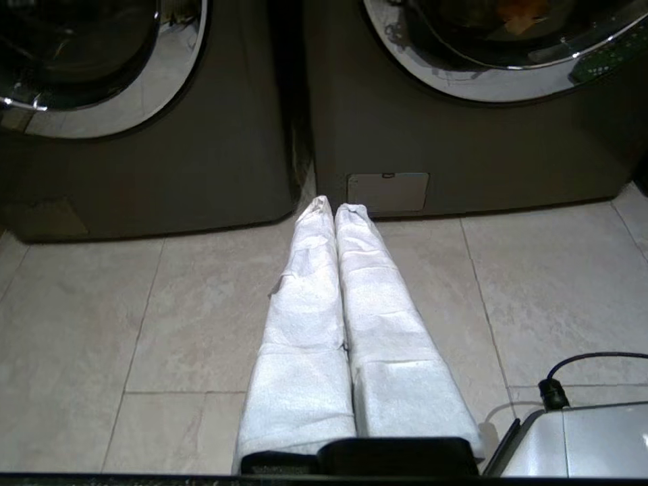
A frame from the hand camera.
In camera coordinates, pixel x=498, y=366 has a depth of 76.7 centimeters.
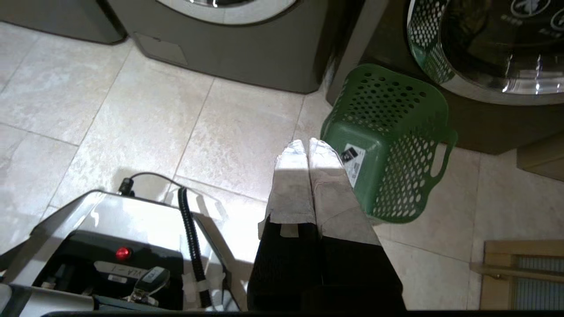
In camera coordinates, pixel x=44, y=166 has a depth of 90.0 centimeters.
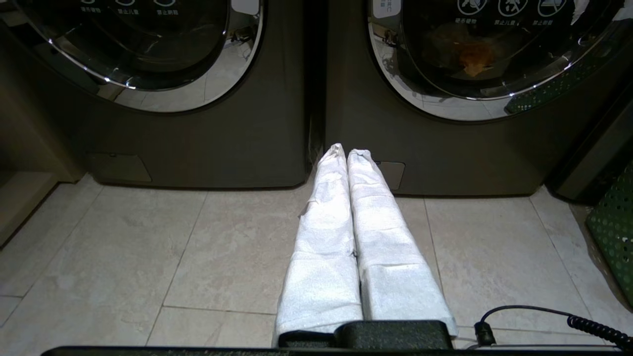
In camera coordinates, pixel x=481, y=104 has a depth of 72.2 centimeters.
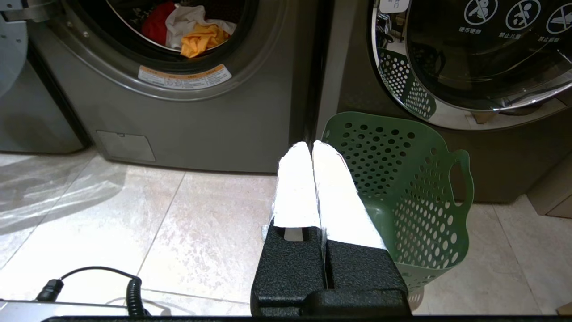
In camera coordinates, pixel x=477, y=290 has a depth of 72.0 centimeters.
